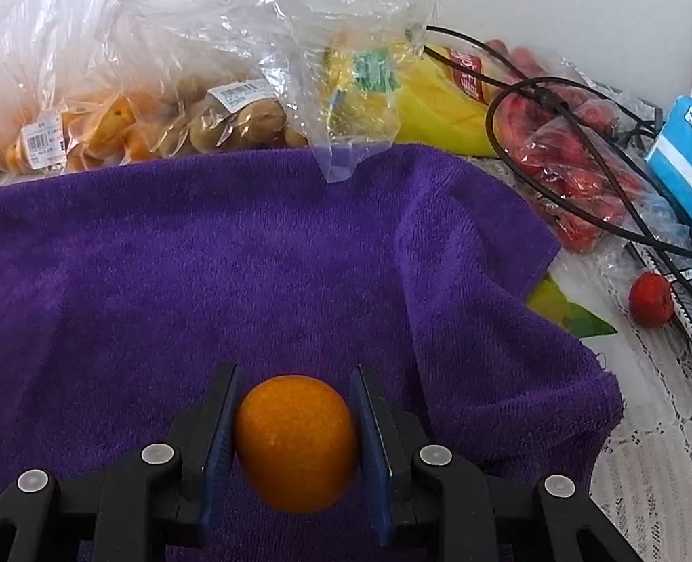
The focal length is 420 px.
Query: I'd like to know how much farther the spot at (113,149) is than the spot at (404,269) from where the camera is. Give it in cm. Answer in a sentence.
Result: I'd say 6.6cm.
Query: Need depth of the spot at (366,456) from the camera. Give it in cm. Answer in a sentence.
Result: It's about 8.7cm away.
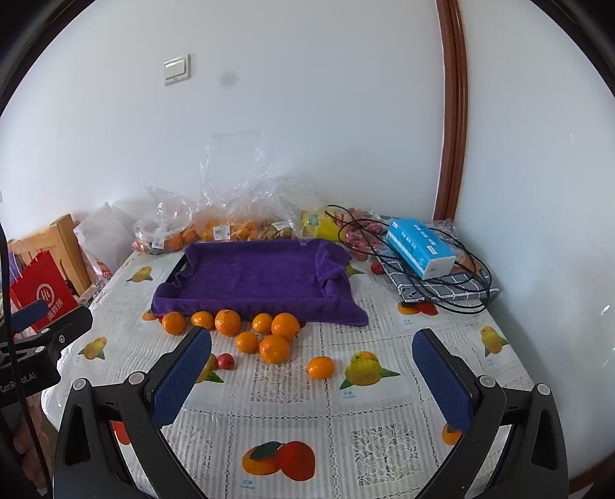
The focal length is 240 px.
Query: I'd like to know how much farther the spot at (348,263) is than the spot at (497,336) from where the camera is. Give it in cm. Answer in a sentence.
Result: I'd say 19.8cm.
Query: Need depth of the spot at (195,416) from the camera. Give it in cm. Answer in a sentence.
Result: It's about 22.9cm away.
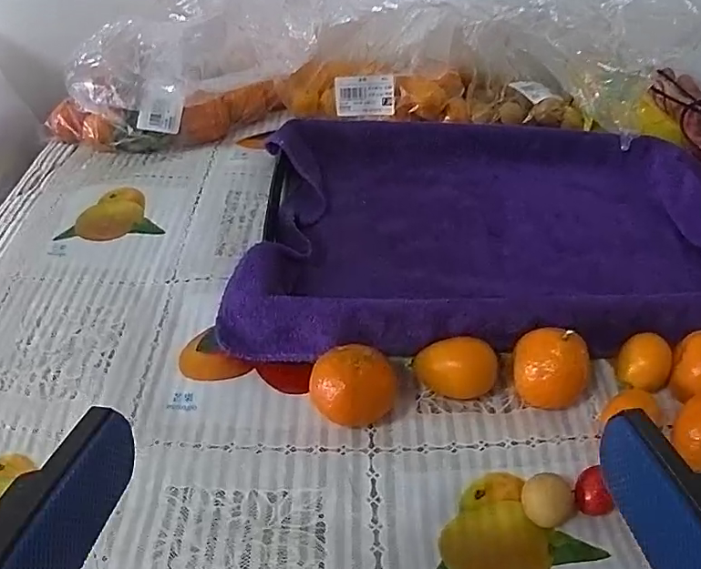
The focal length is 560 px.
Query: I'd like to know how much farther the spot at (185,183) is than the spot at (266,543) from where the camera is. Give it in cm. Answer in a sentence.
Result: I'd say 20.3cm.
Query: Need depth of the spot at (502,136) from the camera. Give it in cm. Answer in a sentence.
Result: It's about 43.5cm away.
